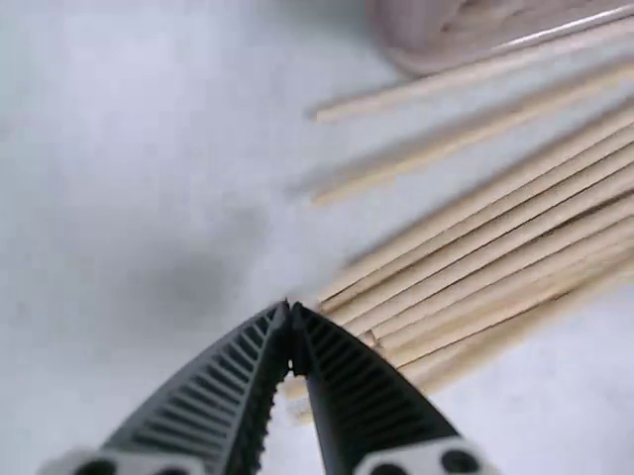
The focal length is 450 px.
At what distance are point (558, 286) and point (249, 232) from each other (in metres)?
0.11

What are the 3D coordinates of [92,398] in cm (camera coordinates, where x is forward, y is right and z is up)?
(17.2, -8.6, -6.1)

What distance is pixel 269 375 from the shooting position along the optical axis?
10.6 centimetres

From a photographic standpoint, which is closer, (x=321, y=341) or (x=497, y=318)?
(x=321, y=341)

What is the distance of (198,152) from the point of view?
0.16 m

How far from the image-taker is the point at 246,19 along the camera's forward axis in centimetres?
15.2

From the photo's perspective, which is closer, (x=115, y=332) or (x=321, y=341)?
(x=321, y=341)

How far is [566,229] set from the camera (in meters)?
0.15

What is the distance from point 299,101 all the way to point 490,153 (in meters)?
0.07

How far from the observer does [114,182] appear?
6.36 inches

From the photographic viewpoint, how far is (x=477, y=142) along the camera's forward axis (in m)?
0.15

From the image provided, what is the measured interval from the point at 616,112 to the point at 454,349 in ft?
0.32

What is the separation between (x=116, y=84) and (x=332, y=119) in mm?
76

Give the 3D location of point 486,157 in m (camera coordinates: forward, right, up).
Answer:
(0.154, 0.058, 0.028)

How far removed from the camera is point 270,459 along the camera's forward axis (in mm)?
170

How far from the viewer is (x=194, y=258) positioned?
0.538ft

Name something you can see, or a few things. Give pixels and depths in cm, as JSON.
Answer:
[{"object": "white table", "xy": [130, 197], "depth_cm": 16.2}, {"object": "loose wooden chopsticks", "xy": [495, 252], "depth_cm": 15.7}]
